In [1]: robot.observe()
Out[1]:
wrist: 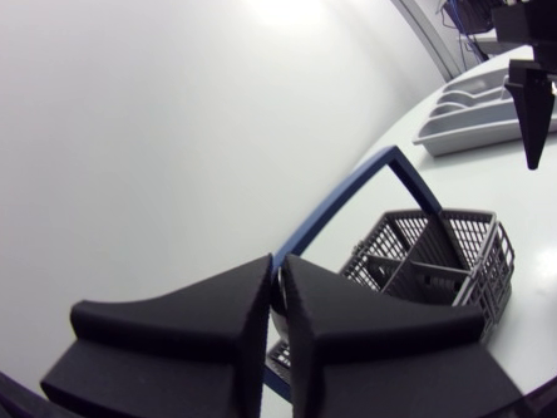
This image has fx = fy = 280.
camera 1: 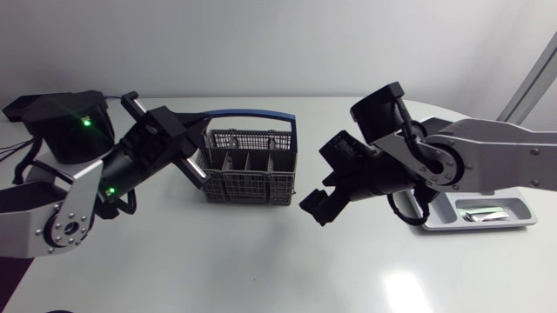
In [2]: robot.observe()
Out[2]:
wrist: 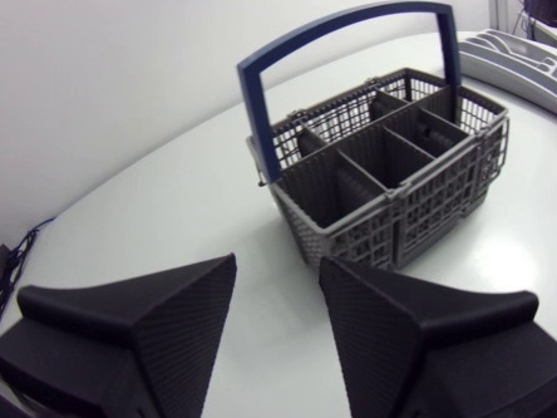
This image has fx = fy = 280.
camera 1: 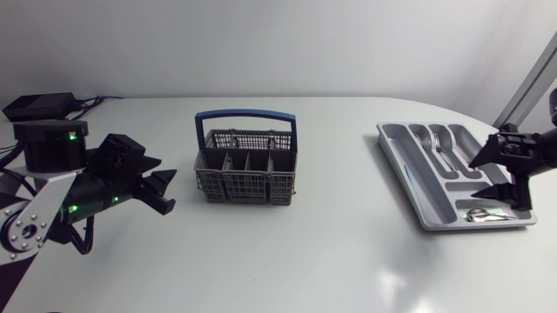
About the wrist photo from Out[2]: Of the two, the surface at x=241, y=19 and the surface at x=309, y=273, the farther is the surface at x=241, y=19.
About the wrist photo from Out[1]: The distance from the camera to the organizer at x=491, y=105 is 41.5cm.
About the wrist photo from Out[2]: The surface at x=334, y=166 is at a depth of 23.6cm.
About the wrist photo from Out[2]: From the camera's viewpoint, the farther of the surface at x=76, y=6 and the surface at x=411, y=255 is the surface at x=76, y=6.
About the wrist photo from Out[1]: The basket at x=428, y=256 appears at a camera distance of 25.1cm.
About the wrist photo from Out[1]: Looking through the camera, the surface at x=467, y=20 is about 88.7cm away.
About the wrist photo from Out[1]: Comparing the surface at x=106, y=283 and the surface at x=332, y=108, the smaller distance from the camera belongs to the surface at x=106, y=283.
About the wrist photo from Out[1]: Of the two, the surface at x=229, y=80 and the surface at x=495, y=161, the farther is the surface at x=229, y=80.
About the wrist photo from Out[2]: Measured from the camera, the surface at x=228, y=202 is 40.2cm away.
